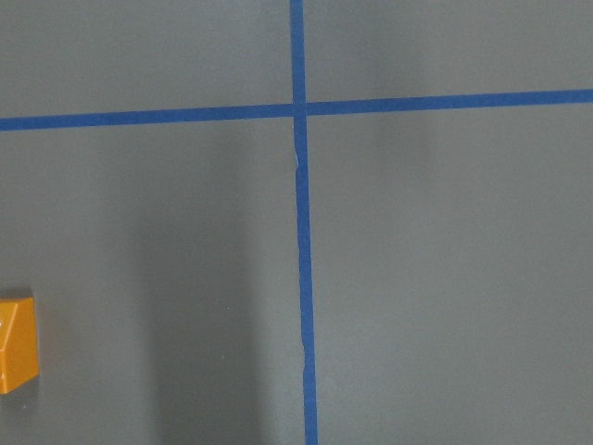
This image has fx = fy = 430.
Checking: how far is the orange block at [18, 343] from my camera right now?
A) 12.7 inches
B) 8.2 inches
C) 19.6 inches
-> A)
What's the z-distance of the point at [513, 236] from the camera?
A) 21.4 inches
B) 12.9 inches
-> B)
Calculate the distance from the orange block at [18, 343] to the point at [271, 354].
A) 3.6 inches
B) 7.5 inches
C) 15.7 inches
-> B)
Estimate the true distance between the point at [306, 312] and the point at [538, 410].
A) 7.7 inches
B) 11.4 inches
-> A)
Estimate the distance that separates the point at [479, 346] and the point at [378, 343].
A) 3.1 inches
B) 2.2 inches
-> A)
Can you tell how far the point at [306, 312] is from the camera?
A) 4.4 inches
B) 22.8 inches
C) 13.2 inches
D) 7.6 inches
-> C)
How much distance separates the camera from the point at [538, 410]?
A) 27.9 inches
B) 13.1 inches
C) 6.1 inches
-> B)
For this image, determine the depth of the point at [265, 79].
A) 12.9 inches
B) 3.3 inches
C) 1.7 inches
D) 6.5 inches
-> A)
